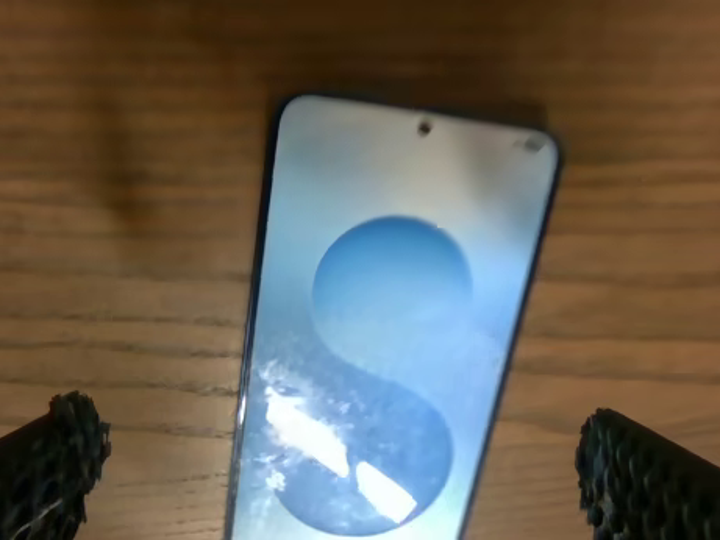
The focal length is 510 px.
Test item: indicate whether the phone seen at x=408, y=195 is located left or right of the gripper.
right
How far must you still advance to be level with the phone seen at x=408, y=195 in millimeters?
59
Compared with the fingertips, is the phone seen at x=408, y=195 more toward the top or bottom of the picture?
top
